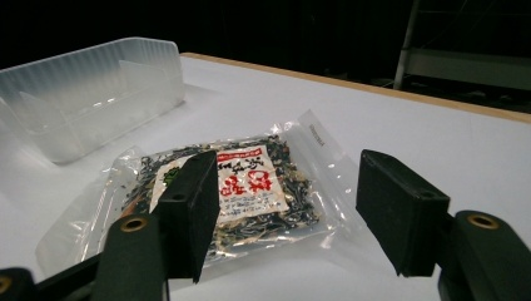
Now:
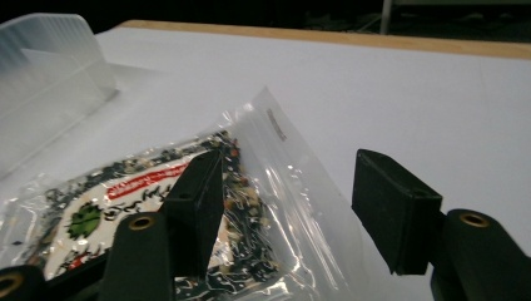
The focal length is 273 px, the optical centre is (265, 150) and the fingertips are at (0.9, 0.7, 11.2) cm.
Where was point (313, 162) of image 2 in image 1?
[346, 160]
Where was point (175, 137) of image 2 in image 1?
[234, 136]
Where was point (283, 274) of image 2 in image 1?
[323, 221]
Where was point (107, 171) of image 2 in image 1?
[187, 149]
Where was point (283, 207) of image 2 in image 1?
[322, 184]
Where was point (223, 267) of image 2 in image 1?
[281, 212]
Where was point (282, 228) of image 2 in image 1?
[322, 196]
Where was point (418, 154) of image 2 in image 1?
[421, 168]
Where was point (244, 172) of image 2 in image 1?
[293, 162]
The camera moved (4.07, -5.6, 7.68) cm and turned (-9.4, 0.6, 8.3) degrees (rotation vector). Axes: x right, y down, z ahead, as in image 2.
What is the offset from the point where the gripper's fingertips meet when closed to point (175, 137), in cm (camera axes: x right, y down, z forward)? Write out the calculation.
Same point in image 1: (234, 136)
Lens distortion: small
Without the rotation = (234, 136) rotated by (9.4, -0.6, -8.3) degrees = (225, 95)
Shift in x = 225 - 175 = 50 px
Pixels from centre = 225 - 265 = -40 px
Depth = (focal length · move right - pixels from centre · move ahead) / shift = (273 · 4.07 - (-40) · 7.68) / 50 = (1111.11 - (-307.2)) / 50 = 1418.31 / 50 = 28.4 cm
Right of the camera = (x - centre x) · depth / focal length = (175 - 265) · 28.4 / 273 = -9.4 cm
Down from the camera = (y - centre y) · depth / focal length = (137 - 150) · 28.4 / 273 = -1.4 cm
From the fingertips = (right, down, depth) - fingertips = (-9.4, -1.4, 28.4) - (0.9, 0.7, 11.2) = (-10.3, -2.1, 17.2) cm
Between the fingers? no
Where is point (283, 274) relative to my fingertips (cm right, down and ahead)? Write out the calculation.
Same point in image 1: (323, 221)
Lens distortion: small
Without the rotation = (323, 221) rotated by (9.4, -0.6, -8.3) degrees = (325, 166)
Shift in y = 166 - 274 = -108 px
Pixels from centre = 166 - 150 = 16 px
Depth = (focal length · move down - pixels from centre · move ahead) / shift = (273 · (-5.6) - 16 · 7.68) / (-108) = (-1528.8 - 122.88) / (-108) = -1651.68 / (-108) = 15.3 cm
Right of the camera = (x - centre x) · depth / focal length = (283 - 265) · 15.3 / 273 = 1.0 cm
Down from the camera = (y - centre y) · depth / focal length = (274 - 150) · 15.3 / 273 = 6.9 cm
From the fingertips = (right, down, depth) - fingertips = (1.0, 6.9, 15.3) - (0.9, 0.7, 11.2) = (0.1, 6.2, 4.1) cm
Between the fingers? no
